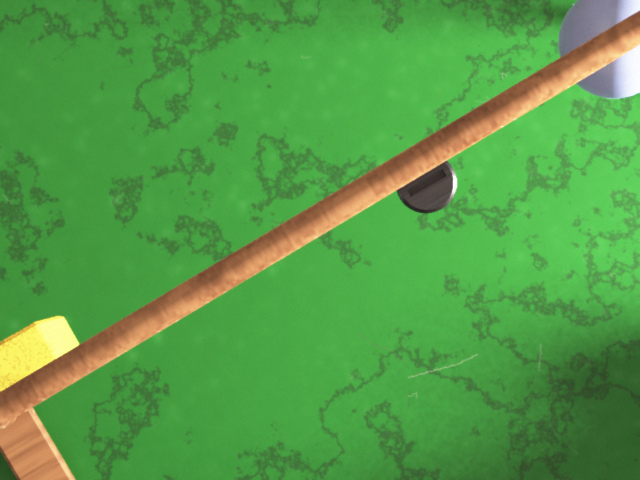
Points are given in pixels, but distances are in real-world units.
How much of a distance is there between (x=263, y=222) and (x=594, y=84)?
0.358 meters

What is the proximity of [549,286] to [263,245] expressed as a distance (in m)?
0.382

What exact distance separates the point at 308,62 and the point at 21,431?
0.956ft

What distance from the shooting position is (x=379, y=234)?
152.2cm

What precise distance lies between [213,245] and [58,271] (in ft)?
0.323

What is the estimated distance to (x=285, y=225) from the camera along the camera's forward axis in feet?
3.881

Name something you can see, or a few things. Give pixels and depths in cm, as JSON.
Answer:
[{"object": "bolt", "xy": [430, 190], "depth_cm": 122.2}]

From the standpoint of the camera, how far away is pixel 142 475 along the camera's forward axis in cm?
152.1

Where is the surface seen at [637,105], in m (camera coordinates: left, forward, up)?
(-0.199, 1.522, 0.084)

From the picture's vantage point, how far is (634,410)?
1521mm

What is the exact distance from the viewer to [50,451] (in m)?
1.509

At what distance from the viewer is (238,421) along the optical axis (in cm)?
152.1

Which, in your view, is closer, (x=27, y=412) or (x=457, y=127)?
(x=457, y=127)

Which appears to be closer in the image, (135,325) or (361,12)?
(135,325)

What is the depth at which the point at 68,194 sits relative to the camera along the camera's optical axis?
152.2 cm

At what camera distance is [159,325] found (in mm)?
1182

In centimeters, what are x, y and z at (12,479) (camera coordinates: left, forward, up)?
(19.2, 152.1, -15.0)
